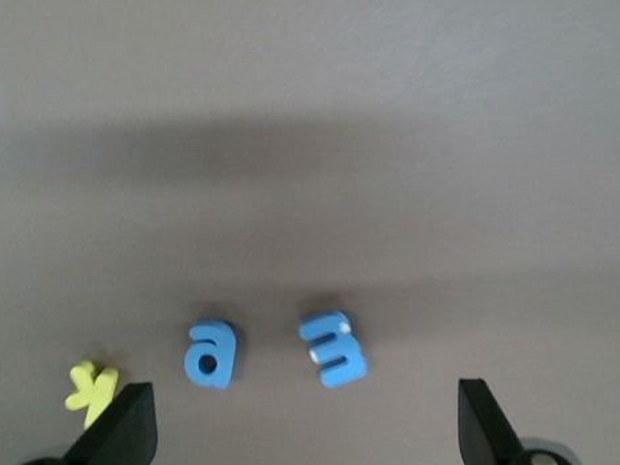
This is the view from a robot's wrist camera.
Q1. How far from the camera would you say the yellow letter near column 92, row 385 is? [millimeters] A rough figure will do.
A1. 272 mm

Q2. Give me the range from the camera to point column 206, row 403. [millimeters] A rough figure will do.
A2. 279 mm

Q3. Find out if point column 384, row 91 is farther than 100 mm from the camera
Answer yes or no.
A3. yes

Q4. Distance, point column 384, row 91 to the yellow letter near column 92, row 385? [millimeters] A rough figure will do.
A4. 206 mm

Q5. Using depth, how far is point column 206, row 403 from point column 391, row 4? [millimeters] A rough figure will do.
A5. 219 mm

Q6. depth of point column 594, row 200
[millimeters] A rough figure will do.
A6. 239 mm

